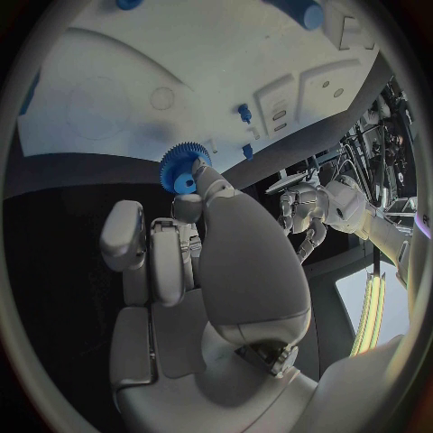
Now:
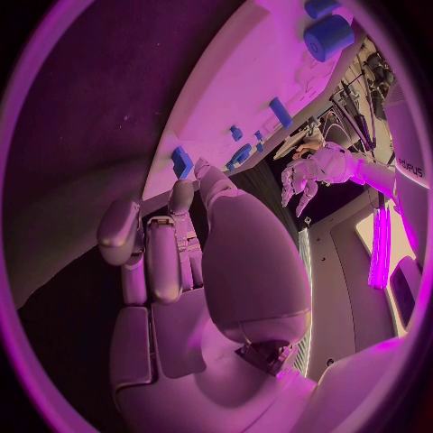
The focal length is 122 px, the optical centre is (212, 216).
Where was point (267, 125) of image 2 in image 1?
[262, 98]
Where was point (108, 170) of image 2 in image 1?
moved
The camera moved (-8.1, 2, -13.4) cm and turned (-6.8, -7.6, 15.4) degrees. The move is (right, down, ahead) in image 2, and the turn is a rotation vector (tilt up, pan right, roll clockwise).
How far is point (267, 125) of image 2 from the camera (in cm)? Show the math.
Same point in image 1: (262, 98)
Lens distortion: too large to triangulate
Depth by eye ~ 22.6 cm
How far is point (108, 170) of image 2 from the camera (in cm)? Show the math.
Same point in image 1: it moved, so can't triangulate
Depth by eye ~ 8.8 cm
